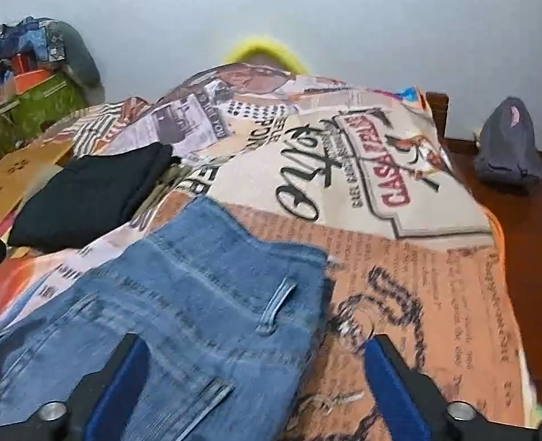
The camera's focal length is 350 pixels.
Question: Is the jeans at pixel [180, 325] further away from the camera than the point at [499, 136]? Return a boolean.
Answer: False

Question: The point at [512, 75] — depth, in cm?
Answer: 127.4 cm

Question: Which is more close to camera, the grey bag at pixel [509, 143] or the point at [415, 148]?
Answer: The point at [415, 148]

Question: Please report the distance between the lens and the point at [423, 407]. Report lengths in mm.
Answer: 70 mm

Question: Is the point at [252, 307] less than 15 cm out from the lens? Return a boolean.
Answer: False

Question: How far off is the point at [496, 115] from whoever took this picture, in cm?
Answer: 133.5 cm

